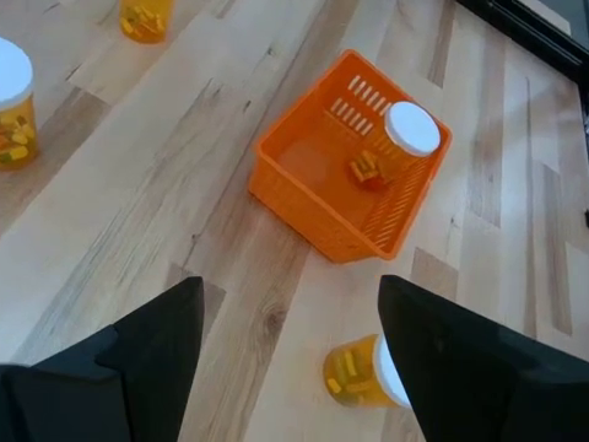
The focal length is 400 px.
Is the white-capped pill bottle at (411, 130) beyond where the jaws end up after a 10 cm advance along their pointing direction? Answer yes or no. Yes.
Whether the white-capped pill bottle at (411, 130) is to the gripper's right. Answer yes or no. Yes.
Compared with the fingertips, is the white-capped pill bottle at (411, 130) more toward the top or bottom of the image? Top.
